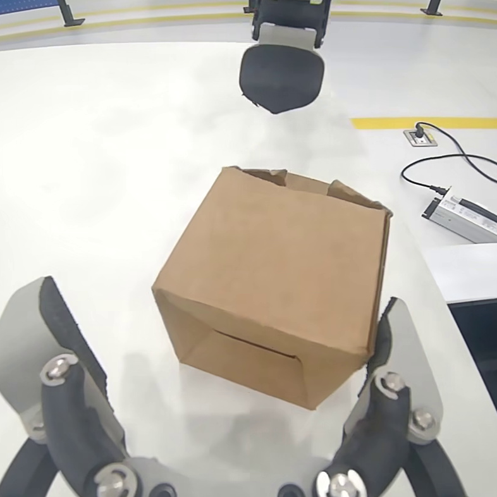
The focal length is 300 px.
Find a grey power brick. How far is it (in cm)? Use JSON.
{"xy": [466, 217], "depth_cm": 96.6}
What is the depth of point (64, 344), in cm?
8.4
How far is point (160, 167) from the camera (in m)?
0.280
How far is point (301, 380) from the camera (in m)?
0.131
